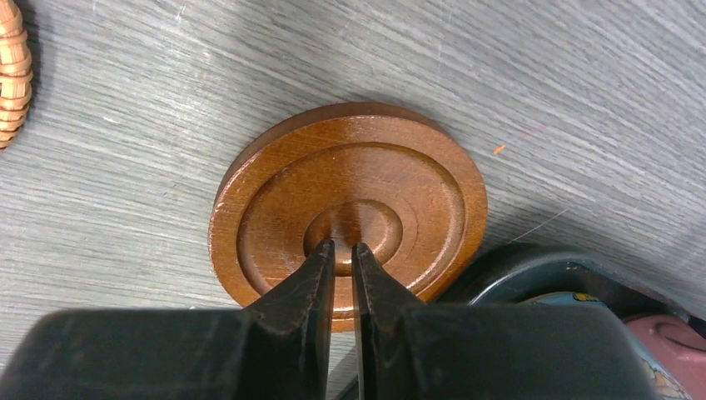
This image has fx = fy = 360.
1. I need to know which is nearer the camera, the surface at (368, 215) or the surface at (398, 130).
The surface at (398, 130) is the nearer one.
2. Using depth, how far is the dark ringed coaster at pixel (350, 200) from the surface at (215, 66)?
roughly 0.063 meters
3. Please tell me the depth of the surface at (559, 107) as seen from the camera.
Around 0.134 meters.
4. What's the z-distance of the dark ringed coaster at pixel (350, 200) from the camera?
It's 0.134 meters away.
